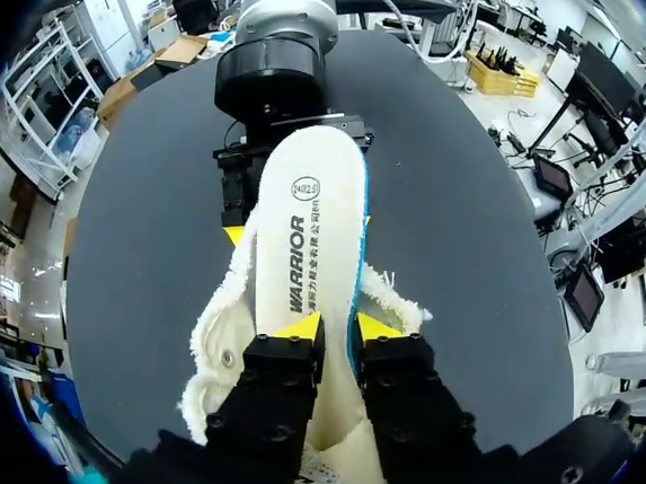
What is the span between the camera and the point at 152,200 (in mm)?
242

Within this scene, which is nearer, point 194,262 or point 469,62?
point 194,262

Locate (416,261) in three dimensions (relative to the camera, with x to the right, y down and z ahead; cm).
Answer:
(8.0, 1.7, 19.4)

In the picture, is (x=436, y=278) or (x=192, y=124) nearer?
(x=436, y=278)

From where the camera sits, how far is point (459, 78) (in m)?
1.231

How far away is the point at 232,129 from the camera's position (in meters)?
0.270

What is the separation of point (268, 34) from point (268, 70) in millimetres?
89

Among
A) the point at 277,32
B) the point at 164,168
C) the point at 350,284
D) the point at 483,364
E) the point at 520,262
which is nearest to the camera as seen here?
the point at 350,284

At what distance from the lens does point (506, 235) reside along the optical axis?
0.636ft

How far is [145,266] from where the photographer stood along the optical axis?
211mm

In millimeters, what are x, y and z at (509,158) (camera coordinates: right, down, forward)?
(1194, -527, 1121)

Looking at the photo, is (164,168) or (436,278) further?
(164,168)

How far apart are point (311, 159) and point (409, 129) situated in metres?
0.207

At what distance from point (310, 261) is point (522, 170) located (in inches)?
42.89

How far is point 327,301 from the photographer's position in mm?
102

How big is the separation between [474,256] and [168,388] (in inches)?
12.77

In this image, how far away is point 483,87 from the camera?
4.330ft

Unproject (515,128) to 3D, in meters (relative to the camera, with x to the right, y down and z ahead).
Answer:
(1.478, -0.866, 1.228)

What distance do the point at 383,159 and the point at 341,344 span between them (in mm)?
196

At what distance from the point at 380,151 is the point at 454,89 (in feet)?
5.874

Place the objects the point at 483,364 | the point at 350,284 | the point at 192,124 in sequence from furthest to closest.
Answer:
the point at 192,124, the point at 483,364, the point at 350,284

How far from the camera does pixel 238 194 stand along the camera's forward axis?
18.7 centimetres

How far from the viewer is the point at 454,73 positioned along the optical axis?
1.191 metres
